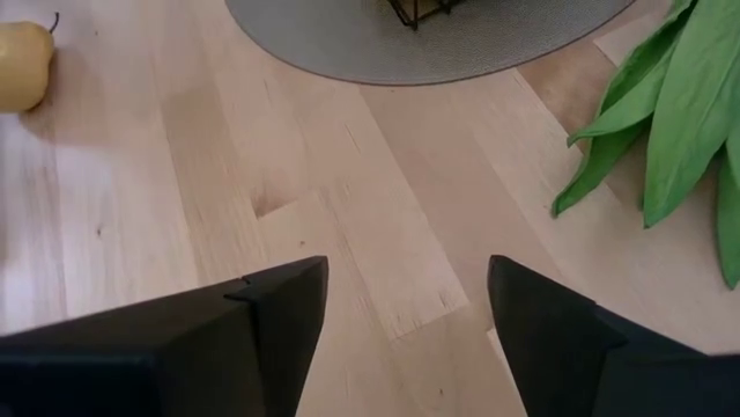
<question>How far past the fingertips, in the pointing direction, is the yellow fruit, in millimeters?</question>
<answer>Approximately 232mm</answer>
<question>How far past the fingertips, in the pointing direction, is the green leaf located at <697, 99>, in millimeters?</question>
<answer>Approximately 78mm</answer>
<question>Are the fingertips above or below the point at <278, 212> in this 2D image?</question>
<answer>Below</answer>
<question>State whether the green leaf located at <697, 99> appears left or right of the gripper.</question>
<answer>Right</answer>
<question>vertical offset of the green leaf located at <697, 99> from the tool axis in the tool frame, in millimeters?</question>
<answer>43mm up</answer>
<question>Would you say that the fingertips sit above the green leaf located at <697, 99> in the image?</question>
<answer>No</answer>
